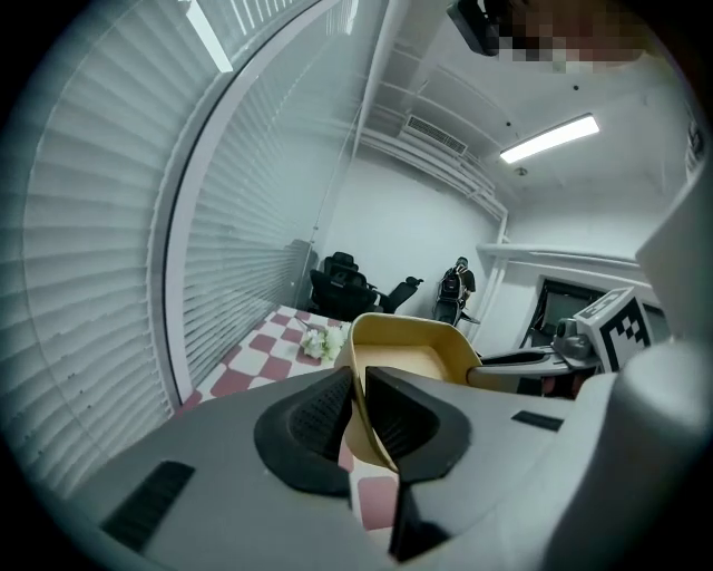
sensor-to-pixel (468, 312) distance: 291cm
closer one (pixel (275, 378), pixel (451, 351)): Pixel (451, 351)
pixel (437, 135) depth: 160cm
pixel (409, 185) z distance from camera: 240cm
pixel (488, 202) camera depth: 228cm
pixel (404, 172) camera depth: 236cm
